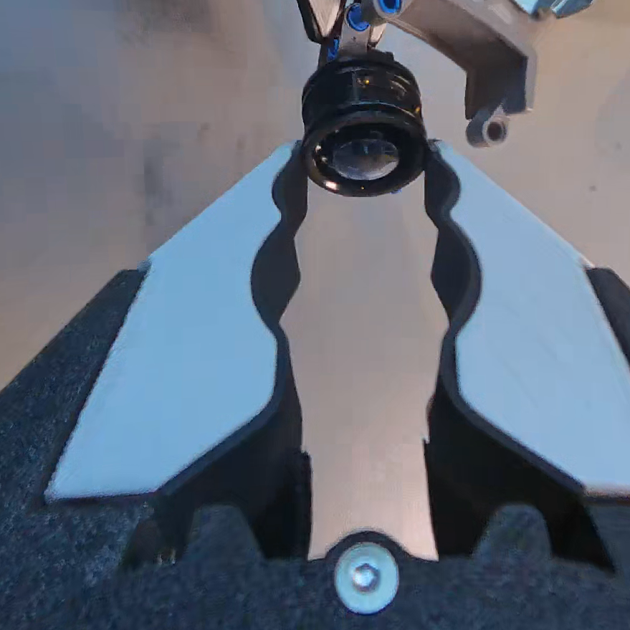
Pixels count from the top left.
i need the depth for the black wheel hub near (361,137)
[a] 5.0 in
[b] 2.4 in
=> [a] 5.0 in
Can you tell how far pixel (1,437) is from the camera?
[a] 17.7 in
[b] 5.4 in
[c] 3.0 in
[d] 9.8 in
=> [c] 3.0 in
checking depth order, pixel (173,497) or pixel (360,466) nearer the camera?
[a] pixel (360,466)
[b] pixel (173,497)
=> [b] pixel (173,497)
